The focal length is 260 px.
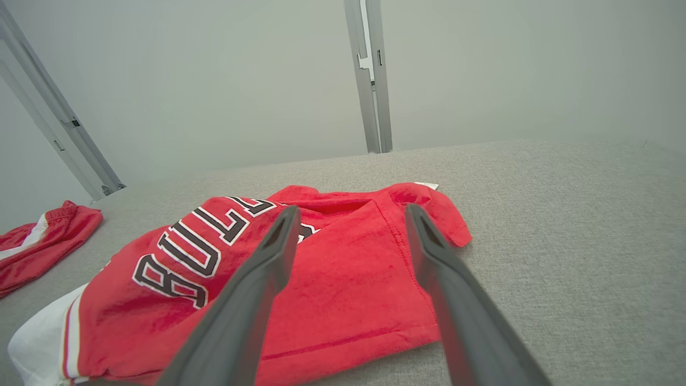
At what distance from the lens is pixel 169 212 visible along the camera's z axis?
0.403 m

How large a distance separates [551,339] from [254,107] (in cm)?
78.1

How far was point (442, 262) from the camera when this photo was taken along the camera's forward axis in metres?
0.079

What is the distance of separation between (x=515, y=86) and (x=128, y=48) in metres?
1.030

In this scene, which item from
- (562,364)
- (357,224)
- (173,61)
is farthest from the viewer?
(173,61)

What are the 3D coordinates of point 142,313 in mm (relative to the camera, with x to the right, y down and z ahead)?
(-166, 101, 212)

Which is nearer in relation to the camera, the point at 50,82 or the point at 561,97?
the point at 561,97

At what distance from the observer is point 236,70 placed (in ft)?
2.317

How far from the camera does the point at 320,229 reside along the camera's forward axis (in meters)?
0.244

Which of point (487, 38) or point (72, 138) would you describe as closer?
point (487, 38)

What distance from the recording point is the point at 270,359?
0.571 ft

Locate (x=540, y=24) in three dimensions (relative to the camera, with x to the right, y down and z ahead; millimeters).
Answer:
(428, -362, 558)

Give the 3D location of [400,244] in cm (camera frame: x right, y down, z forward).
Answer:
(4.7, 4.4, 21.8)

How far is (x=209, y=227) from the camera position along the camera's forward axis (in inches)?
8.61

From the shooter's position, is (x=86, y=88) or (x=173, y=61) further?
(x=86, y=88)

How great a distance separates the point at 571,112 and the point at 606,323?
670 mm

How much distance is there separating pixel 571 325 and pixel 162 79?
0.979 m

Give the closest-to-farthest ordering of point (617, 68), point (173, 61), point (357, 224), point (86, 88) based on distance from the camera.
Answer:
1. point (357, 224)
2. point (617, 68)
3. point (173, 61)
4. point (86, 88)

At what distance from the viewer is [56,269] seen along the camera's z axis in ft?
1.117

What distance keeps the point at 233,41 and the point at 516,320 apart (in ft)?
2.597

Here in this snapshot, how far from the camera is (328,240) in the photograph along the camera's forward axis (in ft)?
0.755

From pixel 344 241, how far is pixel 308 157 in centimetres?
61.3

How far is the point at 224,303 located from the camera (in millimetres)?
66
